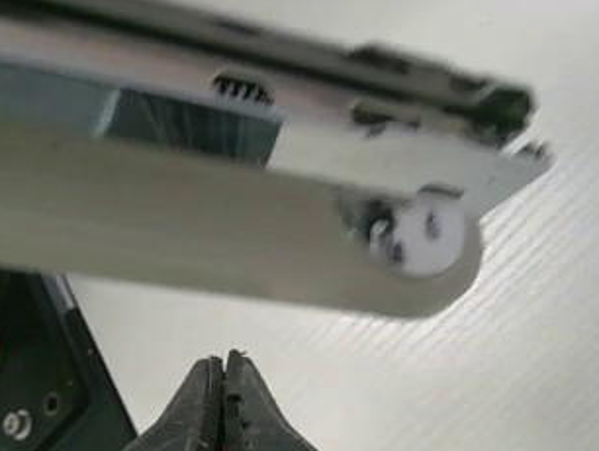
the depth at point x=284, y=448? Roughly 9.6 centimeters.
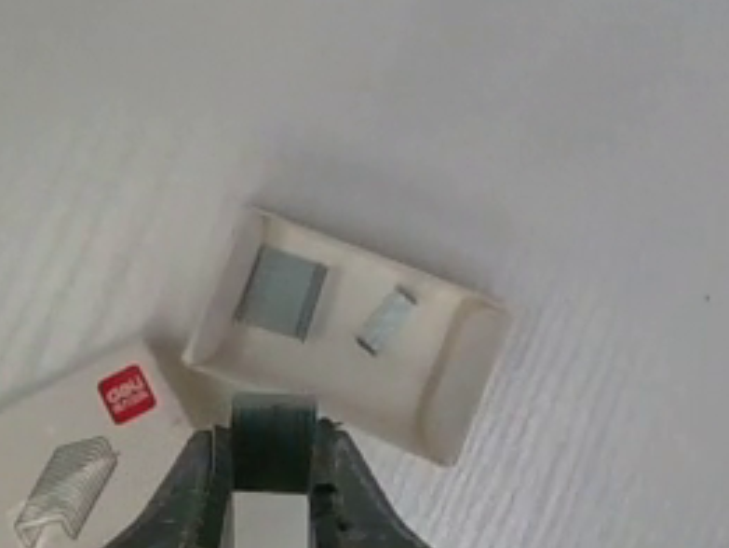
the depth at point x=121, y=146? Roughly 20.0 centimeters.
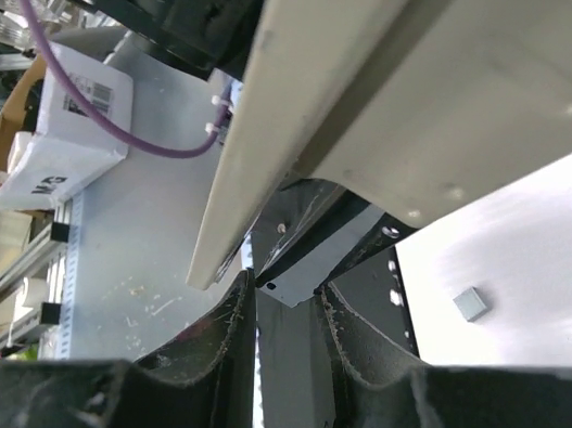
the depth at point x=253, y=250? Roughly 32.4 centimeters.
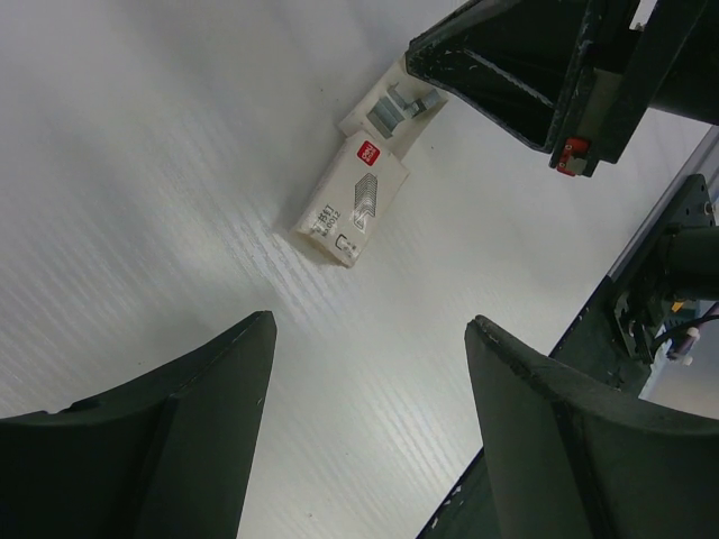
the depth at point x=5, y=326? Roughly 13.7 centimeters.
